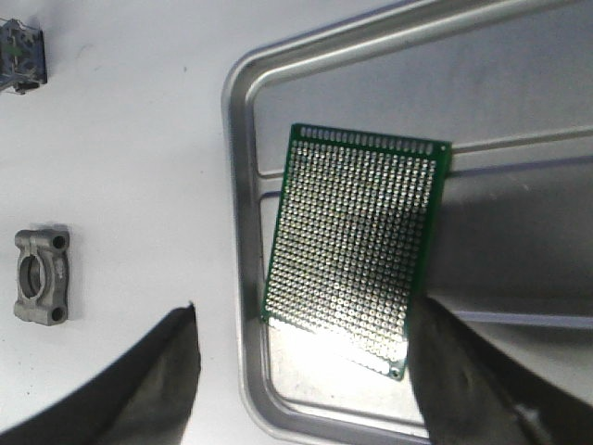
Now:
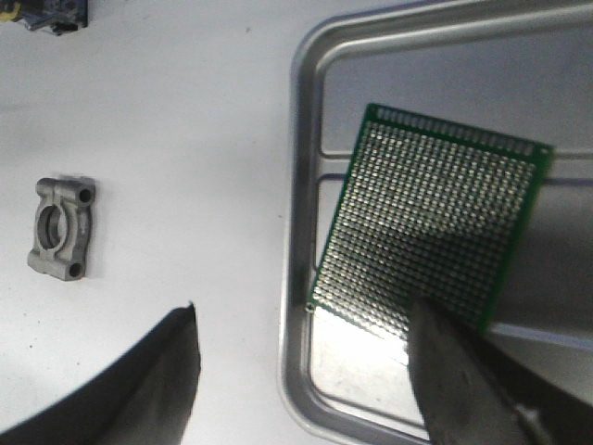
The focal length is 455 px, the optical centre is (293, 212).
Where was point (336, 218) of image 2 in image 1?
[277, 232]
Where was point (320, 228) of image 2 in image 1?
[264, 244]
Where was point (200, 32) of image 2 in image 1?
[145, 77]
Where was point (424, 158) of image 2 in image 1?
[345, 167]
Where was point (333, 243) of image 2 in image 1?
[276, 256]
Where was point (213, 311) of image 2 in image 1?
hidden
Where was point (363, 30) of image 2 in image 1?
[279, 59]
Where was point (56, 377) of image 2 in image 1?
hidden
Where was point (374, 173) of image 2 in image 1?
[305, 187]
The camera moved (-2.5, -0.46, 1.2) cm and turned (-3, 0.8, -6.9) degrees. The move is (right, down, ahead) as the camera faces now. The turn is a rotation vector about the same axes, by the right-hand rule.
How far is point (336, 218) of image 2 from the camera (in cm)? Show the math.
Same point in image 1: (277, 232)
Lens distortion: small
Without the rotation = (277, 232) rotated by (3, -0.8, 6.9) degrees = (270, 206)
Disparity in x = 270 − 336 = -66 px
Pixels from centre = 270 − 293 = -23 px
Depth = (focal length × move right − pixels from centre × move ahead) ÷ disparity = (455 × (-2.5) − (-23) × 1.2) ÷ (-66) = (-1137.5 − (-27.6)) ÷ (-66) = -1109.9 ÷ (-66) = 16.8 cm
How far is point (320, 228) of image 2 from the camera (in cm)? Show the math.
Same point in image 1: (264, 244)
Lens distortion: small
Without the rotation = (264, 244) rotated by (3, -0.8, 6.9) degrees = (255, 216)
Disparity in x = 255 − 320 = -65 px
Pixels from centre = 255 − 293 = -38 px
Depth = (focal length × move right − pixels from centre × move ahead) ÷ disparity = (455 × (-2.5) − (-38) × 1.2) ÷ (-65) = (-1137.5 − (-45.6)) ÷ (-65) = -1091.9 ÷ (-65) = 16.8 cm
